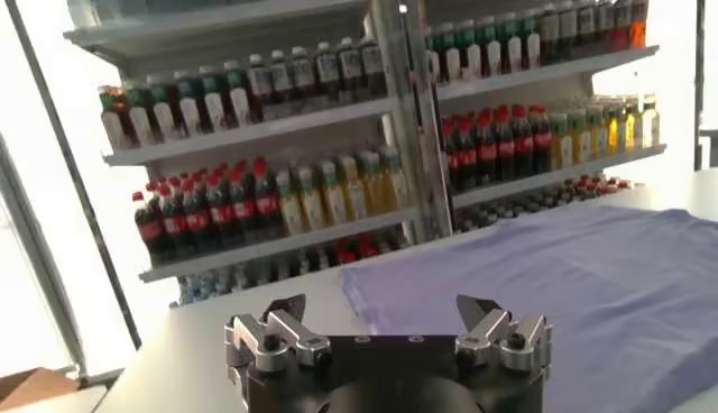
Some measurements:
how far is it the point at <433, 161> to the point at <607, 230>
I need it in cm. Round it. About 56 cm apart.
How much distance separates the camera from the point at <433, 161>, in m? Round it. Roughly 1.10 m from the viewpoint.
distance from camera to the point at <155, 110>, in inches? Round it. 42 in, roughly.
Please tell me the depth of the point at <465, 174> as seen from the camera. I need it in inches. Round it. 49 in, roughly.
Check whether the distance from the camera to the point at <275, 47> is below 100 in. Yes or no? yes
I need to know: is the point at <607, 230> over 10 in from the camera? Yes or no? yes
